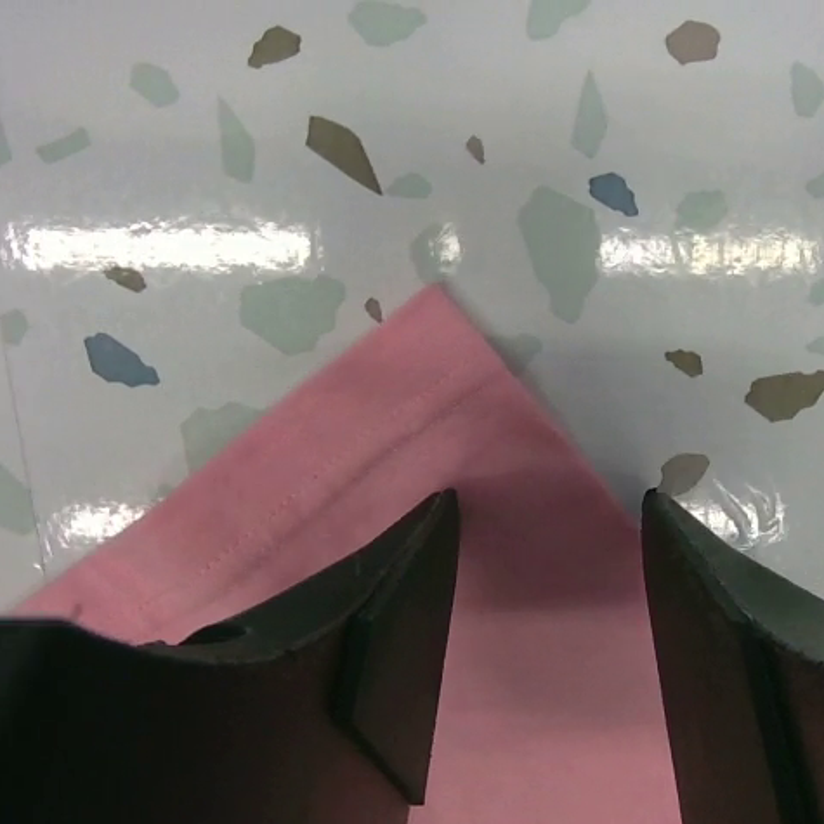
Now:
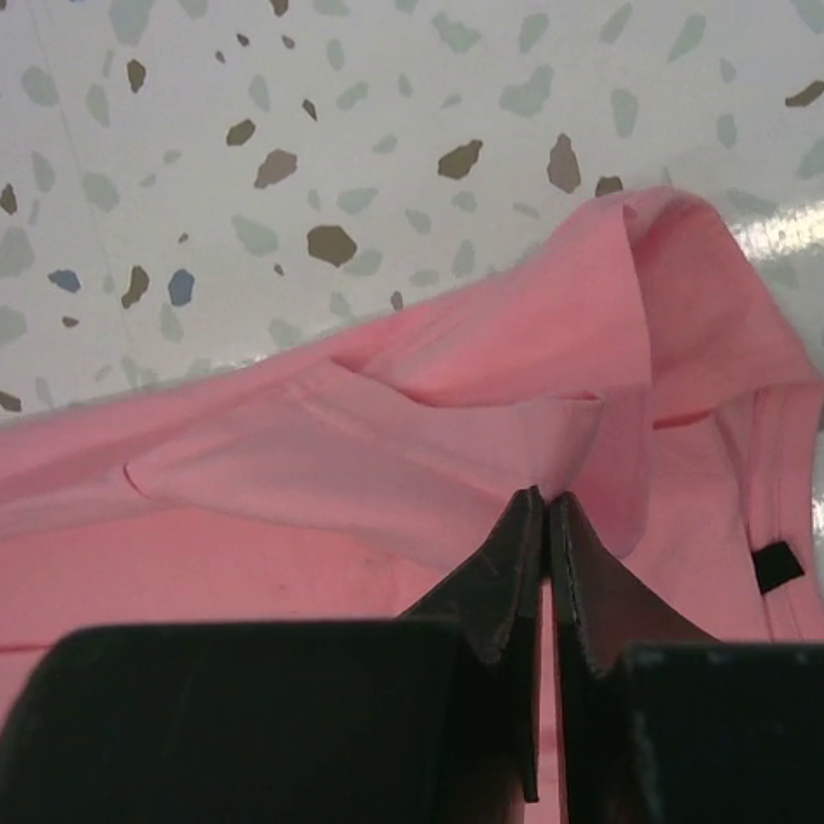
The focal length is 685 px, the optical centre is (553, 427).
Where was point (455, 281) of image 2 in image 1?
out of view
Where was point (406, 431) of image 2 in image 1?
out of view
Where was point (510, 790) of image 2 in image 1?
on the gripper
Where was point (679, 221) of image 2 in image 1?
out of view
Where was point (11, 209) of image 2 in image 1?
out of view
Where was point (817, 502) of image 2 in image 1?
out of view
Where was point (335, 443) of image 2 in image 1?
out of view
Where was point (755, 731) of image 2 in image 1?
on the gripper
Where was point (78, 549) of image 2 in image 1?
out of view
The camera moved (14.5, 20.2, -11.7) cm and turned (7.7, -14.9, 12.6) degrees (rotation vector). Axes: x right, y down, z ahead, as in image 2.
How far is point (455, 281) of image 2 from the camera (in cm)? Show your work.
Match in image 1: out of view, so can't triangulate
Depth by eye ≈ 26.5 cm
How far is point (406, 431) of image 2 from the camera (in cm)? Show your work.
Match in image 1: out of view, so can't triangulate
Depth by eye ≈ 24.9 cm
